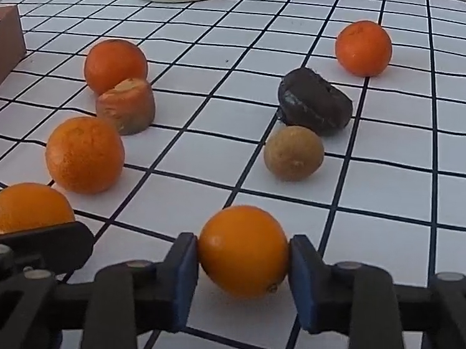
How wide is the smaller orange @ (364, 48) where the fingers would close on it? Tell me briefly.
Around 0.039 metres across.
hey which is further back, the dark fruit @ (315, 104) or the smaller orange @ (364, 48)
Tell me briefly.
The smaller orange, by depth.
